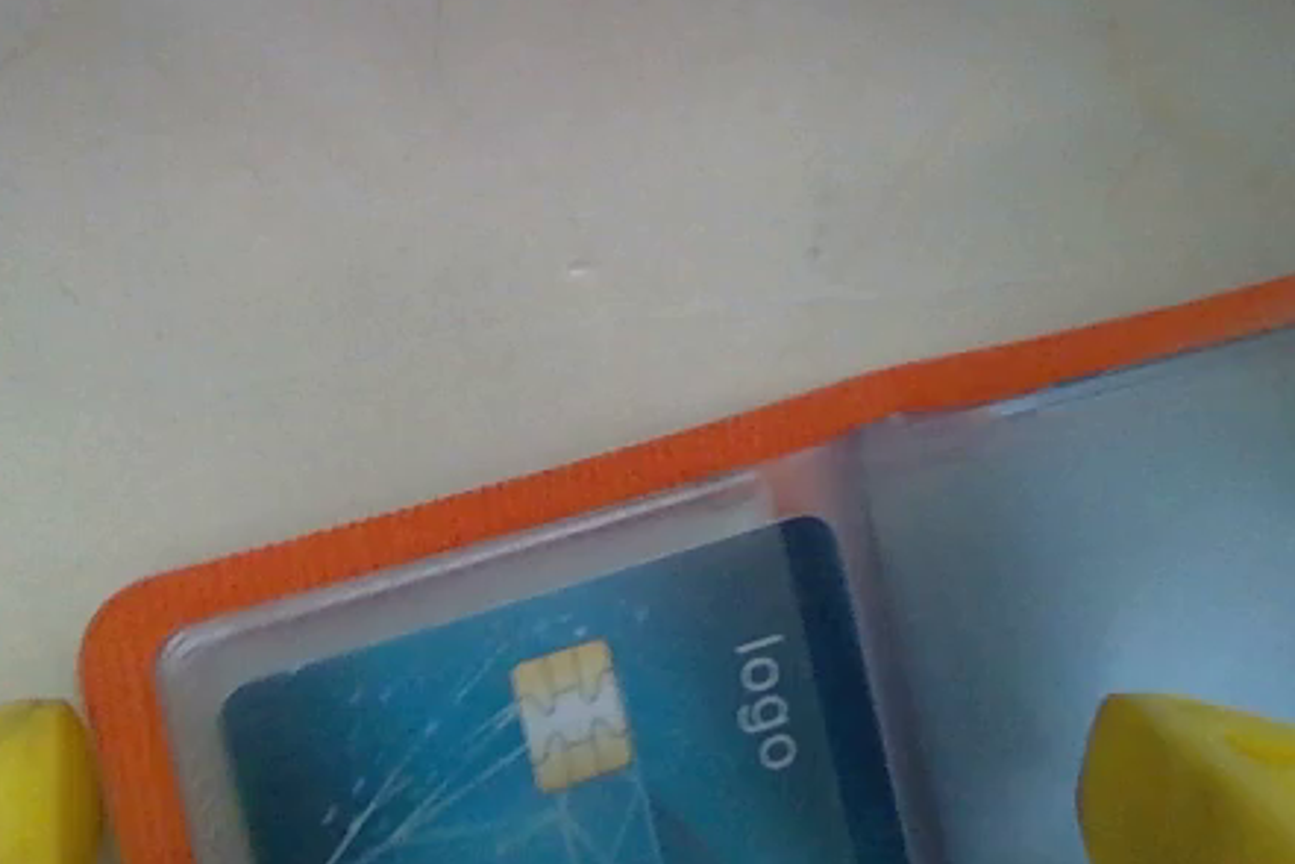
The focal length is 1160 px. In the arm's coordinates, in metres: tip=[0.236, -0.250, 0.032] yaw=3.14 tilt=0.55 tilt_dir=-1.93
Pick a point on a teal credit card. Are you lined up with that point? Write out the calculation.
Teal credit card: at (588, 806)
Where the gripper would land: (576, 741)
Gap right in the picture ≈ 0.001 m
Gap up in the picture ≈ -0.006 m
Picture right, in the arm's axes = (cos(yaw), sin(yaw)) = (cos(3.14), sin(3.14)) = (-1.000, 0.002)
Picture up, in the arm's axes = (-sin(yaw), cos(yaw)) = (-0.002, -1.000)
Move = gap right * picture right + gap up * picture up = 0.001 * (-1.000, 0.002) + (-0.006) * (-0.002, -1.000) = (-0.001, 0.006) m
New position = tip + move = (0.236, -0.250) + (-0.001, 0.006) = (0.235, -0.244) m
Length of the move = sqrt((-0.001)^2 + 0.006^2) = 0.006 m
Lined up (within 0.02 m)? 0.006 < 0.02, so yes
